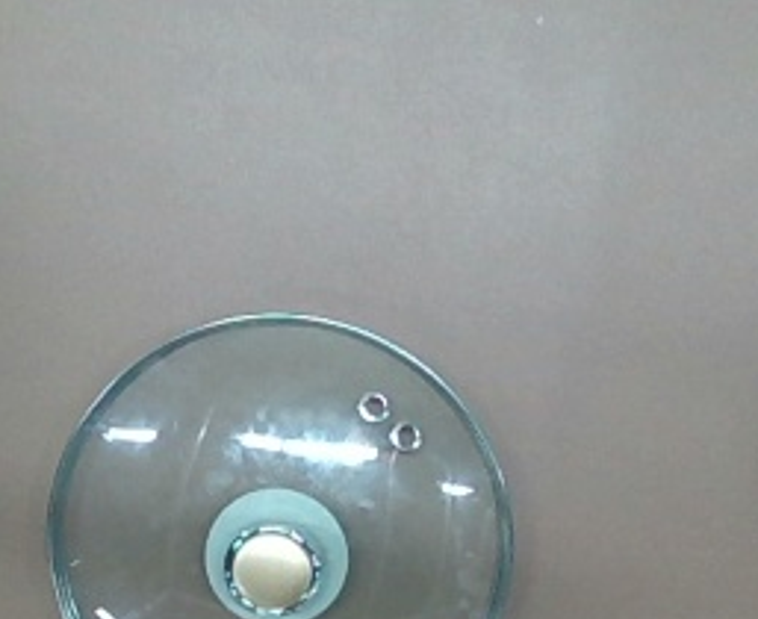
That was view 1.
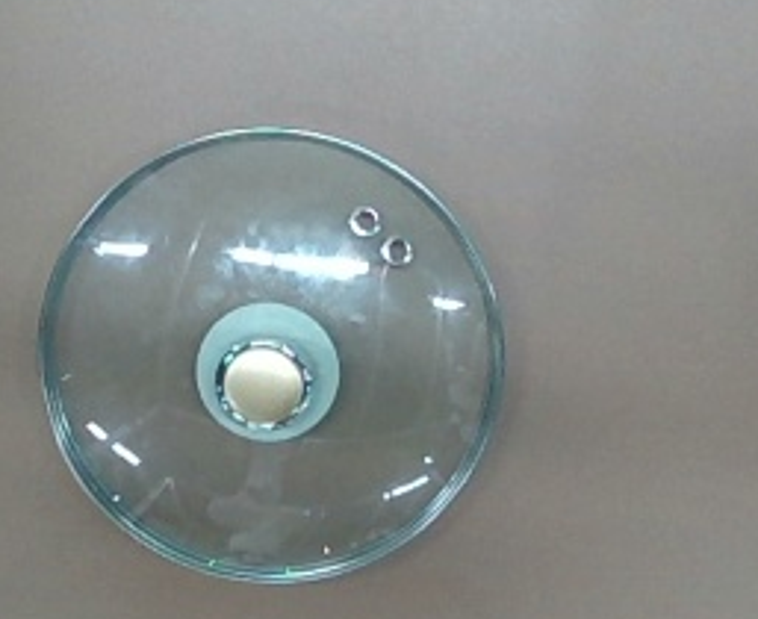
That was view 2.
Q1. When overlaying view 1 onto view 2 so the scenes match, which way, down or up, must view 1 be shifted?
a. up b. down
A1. a

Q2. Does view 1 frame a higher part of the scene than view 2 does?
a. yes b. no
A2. a

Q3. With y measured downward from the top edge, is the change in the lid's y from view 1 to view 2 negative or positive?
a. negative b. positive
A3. a

